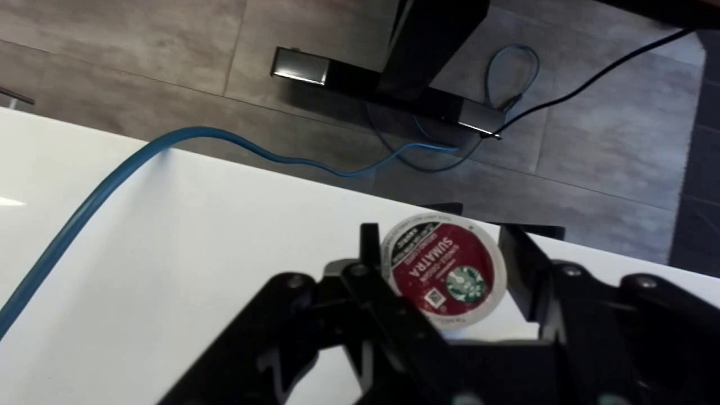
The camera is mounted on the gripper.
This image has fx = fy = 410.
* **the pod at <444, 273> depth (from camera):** 156 millimeters.
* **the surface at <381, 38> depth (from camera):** 1272 millimeters.
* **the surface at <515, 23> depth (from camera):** 1344 millimeters.
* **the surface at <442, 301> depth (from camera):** 150 millimeters.
